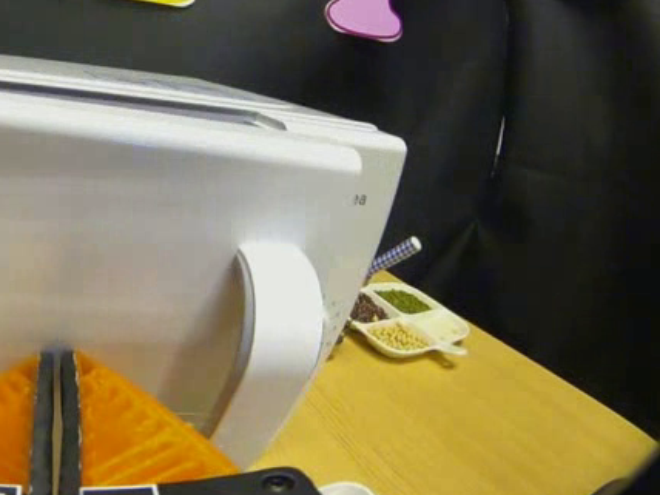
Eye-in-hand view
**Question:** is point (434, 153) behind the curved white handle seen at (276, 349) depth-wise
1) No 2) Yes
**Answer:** 2)

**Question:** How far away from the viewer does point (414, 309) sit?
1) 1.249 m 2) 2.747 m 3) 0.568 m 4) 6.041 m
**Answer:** 3)

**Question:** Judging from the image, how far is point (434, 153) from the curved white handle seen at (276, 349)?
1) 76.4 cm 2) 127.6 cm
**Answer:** 1)

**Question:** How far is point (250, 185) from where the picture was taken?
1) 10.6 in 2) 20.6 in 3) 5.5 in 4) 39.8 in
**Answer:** 3)

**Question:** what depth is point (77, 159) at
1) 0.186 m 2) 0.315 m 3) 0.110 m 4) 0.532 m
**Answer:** 3)

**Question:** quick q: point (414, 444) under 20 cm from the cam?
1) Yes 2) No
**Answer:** 2)

